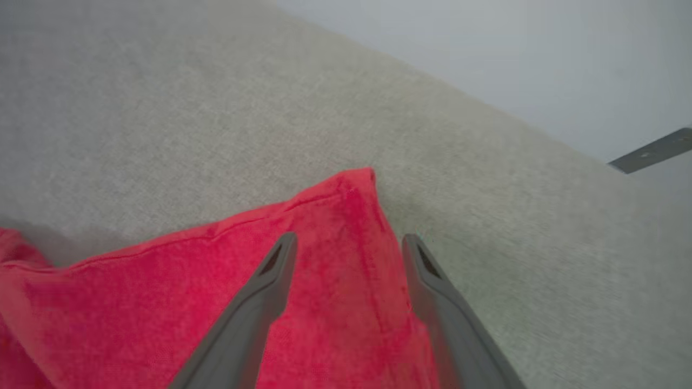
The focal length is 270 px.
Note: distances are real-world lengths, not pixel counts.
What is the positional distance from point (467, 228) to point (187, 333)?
0.552 feet

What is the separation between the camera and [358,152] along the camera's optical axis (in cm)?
18.1

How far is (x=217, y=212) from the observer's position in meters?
0.16

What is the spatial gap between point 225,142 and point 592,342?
0.26m

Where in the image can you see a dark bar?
[654,148]

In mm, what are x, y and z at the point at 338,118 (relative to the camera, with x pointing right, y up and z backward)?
(-7, 69, -191)

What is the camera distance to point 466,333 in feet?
0.22

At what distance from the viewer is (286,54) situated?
211 mm

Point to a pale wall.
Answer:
(487, 43)

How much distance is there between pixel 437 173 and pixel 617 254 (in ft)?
0.41

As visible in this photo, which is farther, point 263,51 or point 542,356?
point 263,51

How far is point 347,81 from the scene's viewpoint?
8.06 inches

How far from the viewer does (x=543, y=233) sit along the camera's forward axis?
16.5 cm

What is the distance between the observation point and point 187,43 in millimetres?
211

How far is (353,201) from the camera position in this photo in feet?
0.52

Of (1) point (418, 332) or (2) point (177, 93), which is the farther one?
(2) point (177, 93)

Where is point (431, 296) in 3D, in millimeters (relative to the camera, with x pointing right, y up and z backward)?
(25, -24, -78)
